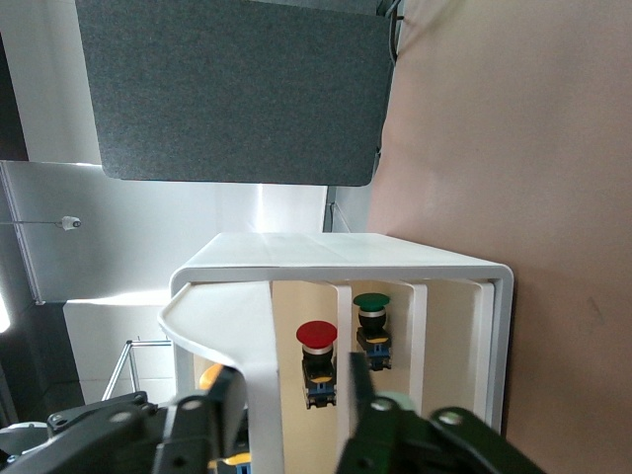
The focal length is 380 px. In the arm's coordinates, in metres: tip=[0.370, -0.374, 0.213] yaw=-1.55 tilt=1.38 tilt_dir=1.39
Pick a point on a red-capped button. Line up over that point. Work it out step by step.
Red-capped button: at (317, 335)
Where the gripper would land: right of the image
Offset right in the image: about -0.190 m
Offset up in the image: about -0.004 m
Image right, in the arm's axes = (cos(yaw), sin(yaw)) = (cos(-1.55), sin(-1.55)) = (0.021, -1.000)
Image up, in the arm's axes = (-sin(yaw), cos(yaw)) = (1.000, 0.021)
Move = offset right * image right + offset up * image up = -0.190 * (0.021, -1.000) + (-0.004) * (1.000, 0.021) = (-0.008, 0.190) m
Goal = tip + move = (0.370, -0.374) + (-0.008, 0.190) = (0.362, -0.184) m
Distance to move = sqrt((-0.008)^2 + 0.190^2) = 0.190 m
Lined up to begin with (within 0.02 m)? 0.190 >= 0.02, so no
